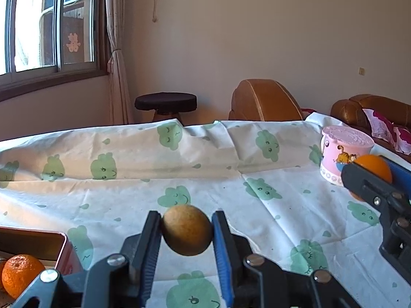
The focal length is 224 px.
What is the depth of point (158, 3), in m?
2.032
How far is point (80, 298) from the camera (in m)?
0.063
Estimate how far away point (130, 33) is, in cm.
220.1
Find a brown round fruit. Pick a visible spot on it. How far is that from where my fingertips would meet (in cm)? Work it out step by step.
Where the fingertips would meet: pixel (185, 219), depth: about 13.1 cm
Brown round fruit: pixel (187, 230), depth: about 10.4 cm
Ahead = object depth - fingertip depth = 10.4 - 13.1 = -2.7 cm
Right of the fingertips: about 0.1 cm
Down from the fingertips: about -0.1 cm
Straight-line distance = sqrt(ahead^2 + right^2 + down^2) = sqrt((-2.7)^2 + 0.1^2 + (-0.1)^2) = 2.7 cm
